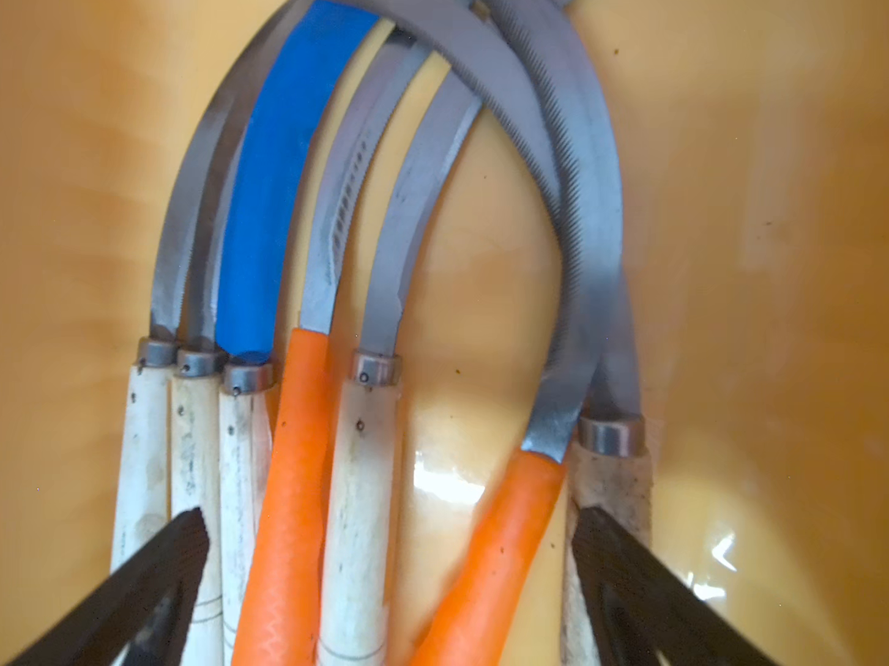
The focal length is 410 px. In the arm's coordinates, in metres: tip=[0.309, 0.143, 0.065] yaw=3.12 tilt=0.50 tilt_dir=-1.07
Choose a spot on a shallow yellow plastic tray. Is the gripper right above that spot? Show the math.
Shallow yellow plastic tray: pixel (799, 60)
Spot straight below the gripper: (436, 449)
Offset right in the picture ≈ 0.097 m
Offset up in the picture ≈ 0.110 m
Picture right, in the arm's axes = (cos(yaw), sin(yaw)) = (cos(3.12), sin(3.12)) = (-1.000, 0.022)
Picture up, in the arm's axes = (-sin(yaw), cos(yaw)) = (-0.022, -1.000)
Move = offset right * picture right + offset up * picture up = 0.097 * (-1.000, 0.022) + 0.110 * (-0.022, -1.000) = (-0.099, -0.108) m
Goal = tip + move = (0.309, 0.143) + (-0.099, -0.108) = (0.210, 0.035) m
Distance to move = sqrt((-0.099)^2 + (-0.108)^2) = 0.147 m
Lined up (within 0.02 m)? 0.147 >= 0.02, so no
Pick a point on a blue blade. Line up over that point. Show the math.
Blue blade: pixel (322, 45)
Spot straight below the gripper: (436, 449)
Offset right in the picture ≈ -0.038 m
Offset up in the picture ≈ 0.128 m
Picture right, in the arm's axes = (cos(yaw), sin(yaw)) = (cos(3.12), sin(3.12)) = (-1.000, 0.022)
Picture up, in the arm's axes = (-sin(yaw), cos(yaw)) = (-0.022, -1.000)
Move = offset right * picture right + offset up * picture up = -0.038 * (-1.000, 0.022) + 0.128 * (-0.022, -1.000) = (0.035, -0.129) m
Goal = tip + move = (0.309, 0.143) + (0.035, -0.129) = (0.344, 0.014) m
Distance to move = sqrt(0.035^2 + (-0.129)^2) = 0.134 m
Lined up before the move (within 0.02 m)? 0.134 >= 0.02, so no
